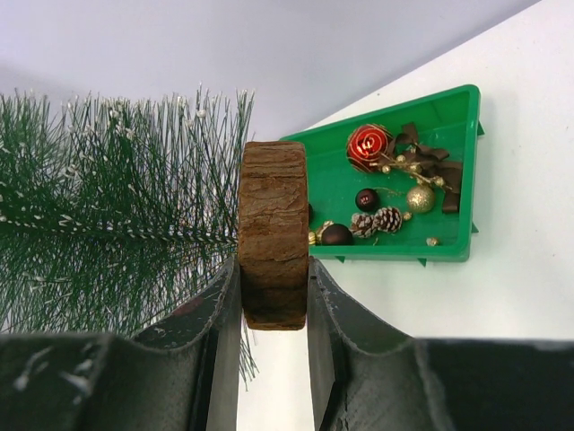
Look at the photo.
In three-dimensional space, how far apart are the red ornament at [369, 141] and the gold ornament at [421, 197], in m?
Roughly 0.120 m.

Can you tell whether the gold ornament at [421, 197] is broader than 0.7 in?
yes

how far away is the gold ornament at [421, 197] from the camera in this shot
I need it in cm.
About 47.1 cm from the camera.

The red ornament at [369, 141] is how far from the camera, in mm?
Looks like 529 mm.

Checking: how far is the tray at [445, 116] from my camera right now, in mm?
515 mm from the camera.

